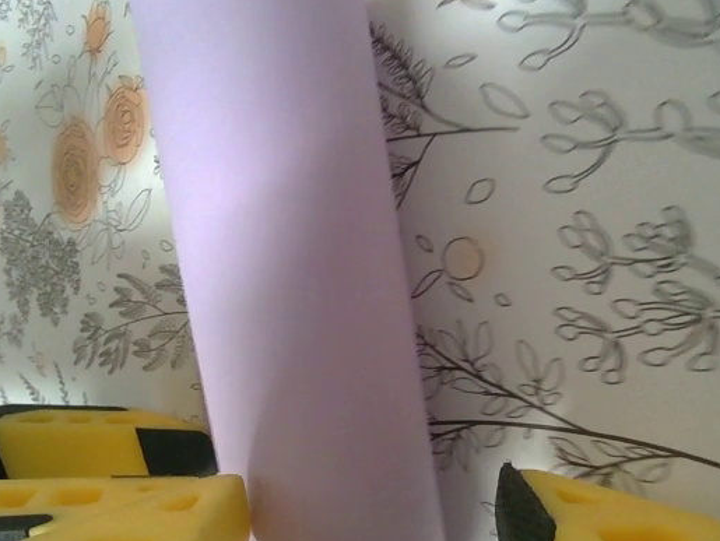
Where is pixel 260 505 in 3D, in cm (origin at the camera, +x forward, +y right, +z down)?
(10.0, -1.8, 4.4)

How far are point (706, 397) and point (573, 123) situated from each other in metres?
0.050

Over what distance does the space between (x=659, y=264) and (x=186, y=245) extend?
8.4 cm

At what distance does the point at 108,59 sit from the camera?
19.5cm

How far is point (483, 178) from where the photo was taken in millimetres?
107

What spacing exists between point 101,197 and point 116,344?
55 millimetres

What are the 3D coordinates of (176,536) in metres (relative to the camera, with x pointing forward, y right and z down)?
(0.068, -0.023, 0.033)

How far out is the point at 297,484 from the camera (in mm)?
97

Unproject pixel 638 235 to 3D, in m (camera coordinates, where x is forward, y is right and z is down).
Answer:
(0.090, 0.046, -0.006)

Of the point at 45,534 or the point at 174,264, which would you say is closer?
the point at 45,534

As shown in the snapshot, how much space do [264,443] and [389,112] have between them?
0.074m

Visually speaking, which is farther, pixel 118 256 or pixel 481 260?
pixel 118 256

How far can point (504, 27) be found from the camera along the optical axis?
0.103 m

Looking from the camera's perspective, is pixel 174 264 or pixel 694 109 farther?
pixel 174 264

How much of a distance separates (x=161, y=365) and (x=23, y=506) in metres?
0.080

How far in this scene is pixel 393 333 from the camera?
0.103m

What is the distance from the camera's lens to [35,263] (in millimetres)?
246

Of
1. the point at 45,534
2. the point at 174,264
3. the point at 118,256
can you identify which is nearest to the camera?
the point at 45,534

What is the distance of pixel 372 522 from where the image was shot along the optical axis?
98 millimetres

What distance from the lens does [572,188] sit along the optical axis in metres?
0.096

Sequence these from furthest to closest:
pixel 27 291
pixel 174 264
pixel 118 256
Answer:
pixel 27 291
pixel 118 256
pixel 174 264

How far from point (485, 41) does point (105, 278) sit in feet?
0.534

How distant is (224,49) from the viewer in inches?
3.67
